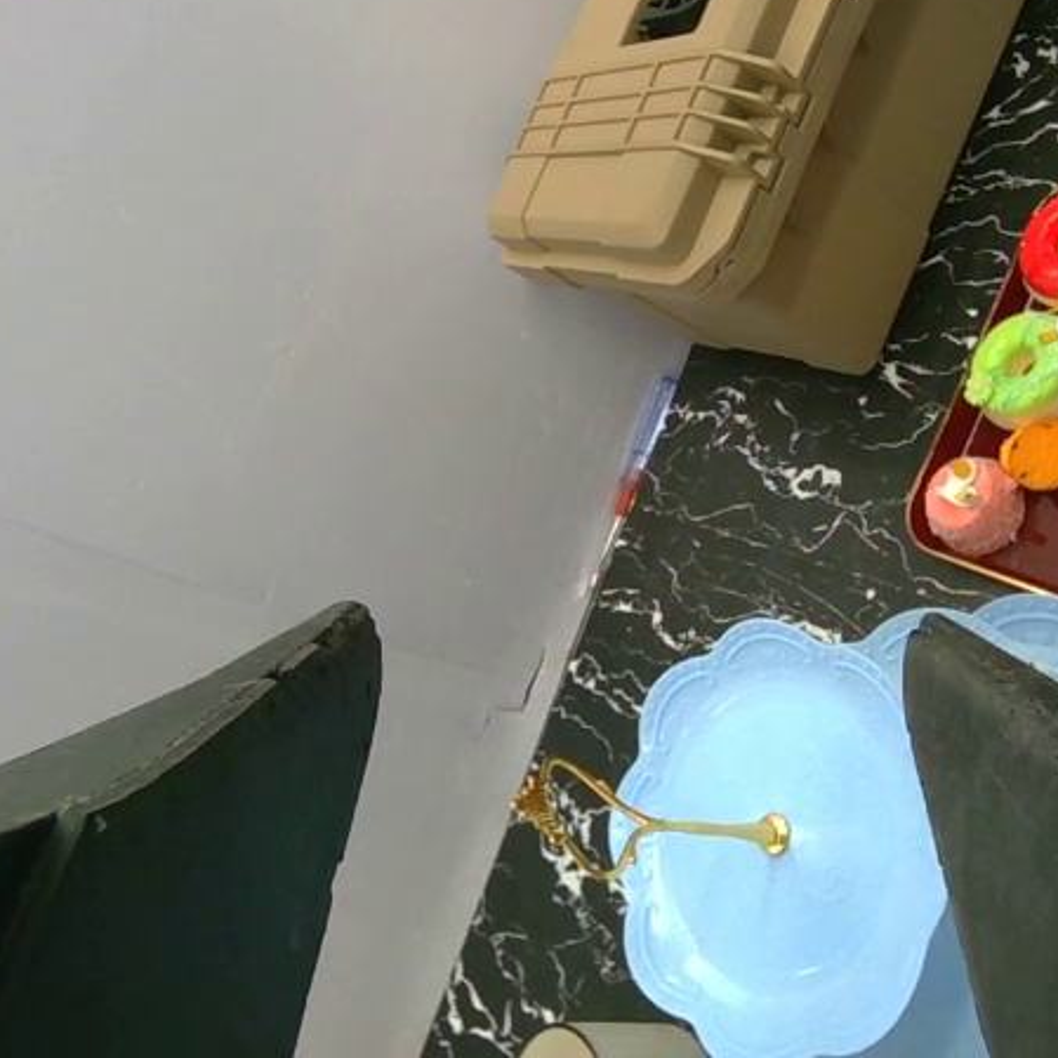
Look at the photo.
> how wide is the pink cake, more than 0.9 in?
yes
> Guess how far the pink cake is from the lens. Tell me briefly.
Around 22.1 in.
